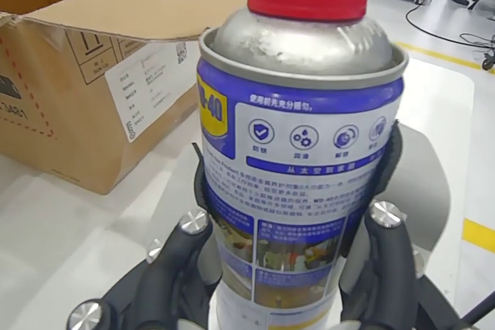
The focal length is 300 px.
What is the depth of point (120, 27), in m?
0.145
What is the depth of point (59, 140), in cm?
23.5
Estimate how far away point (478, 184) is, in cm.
116.7
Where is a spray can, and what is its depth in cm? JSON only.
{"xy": [300, 80], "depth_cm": 6.9}
